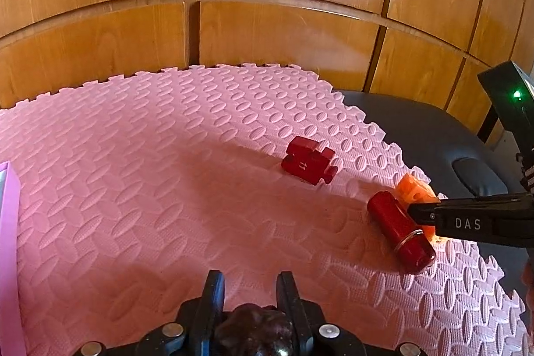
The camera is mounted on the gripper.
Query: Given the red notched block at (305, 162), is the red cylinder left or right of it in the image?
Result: Right.
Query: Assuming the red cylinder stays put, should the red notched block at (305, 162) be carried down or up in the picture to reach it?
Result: Down.
